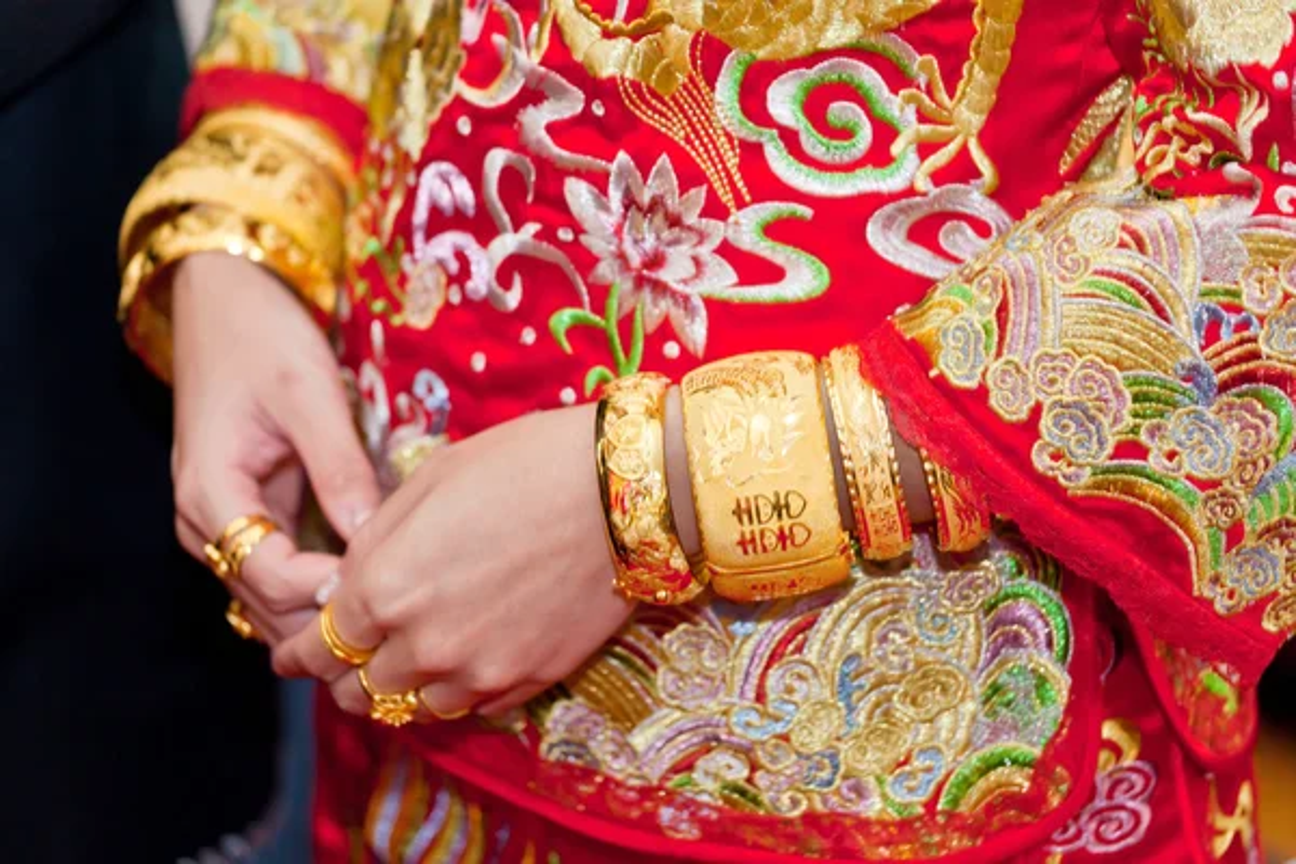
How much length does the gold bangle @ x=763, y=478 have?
About 2.5 inches.

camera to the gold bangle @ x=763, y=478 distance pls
About 21.7 inches.

